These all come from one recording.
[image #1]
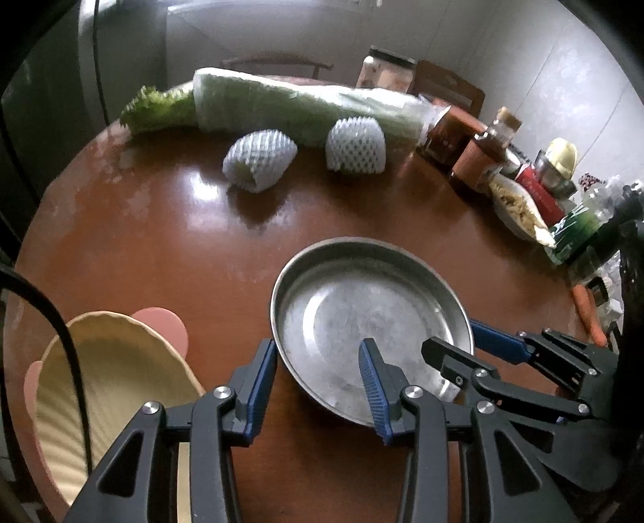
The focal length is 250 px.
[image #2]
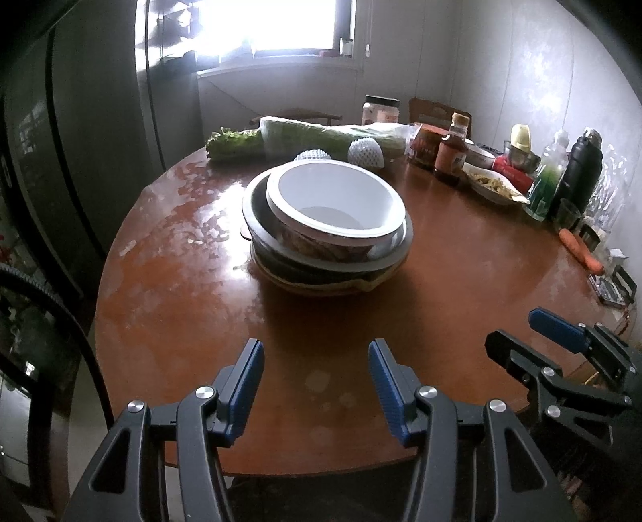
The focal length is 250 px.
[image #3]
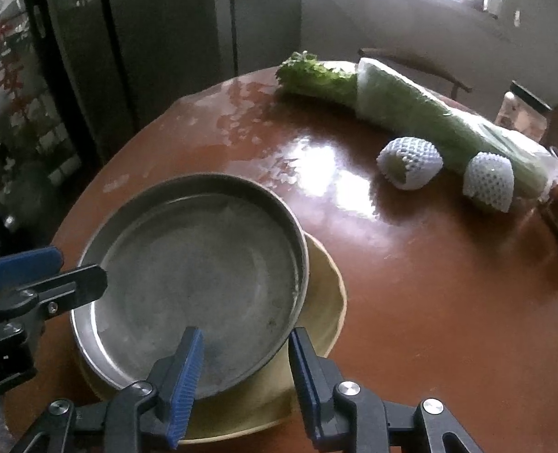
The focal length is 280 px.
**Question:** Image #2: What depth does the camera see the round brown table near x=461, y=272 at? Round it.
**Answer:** about 10 inches

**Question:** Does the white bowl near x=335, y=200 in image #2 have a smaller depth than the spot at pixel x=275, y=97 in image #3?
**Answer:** yes

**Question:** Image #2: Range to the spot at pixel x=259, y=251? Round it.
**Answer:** about 7 inches

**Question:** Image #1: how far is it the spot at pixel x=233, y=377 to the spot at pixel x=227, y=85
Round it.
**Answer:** about 11 inches

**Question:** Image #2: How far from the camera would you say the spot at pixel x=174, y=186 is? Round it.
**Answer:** about 15 inches

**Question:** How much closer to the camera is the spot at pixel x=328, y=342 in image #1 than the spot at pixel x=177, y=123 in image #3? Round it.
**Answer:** 7 inches

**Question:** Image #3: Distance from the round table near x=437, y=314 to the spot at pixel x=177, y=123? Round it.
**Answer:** about 14 inches

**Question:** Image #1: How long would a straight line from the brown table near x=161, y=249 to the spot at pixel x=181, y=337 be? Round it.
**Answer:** about 4 inches

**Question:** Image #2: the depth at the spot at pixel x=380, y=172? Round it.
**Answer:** about 17 inches

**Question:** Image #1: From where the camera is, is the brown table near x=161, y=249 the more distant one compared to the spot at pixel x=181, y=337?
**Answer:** yes

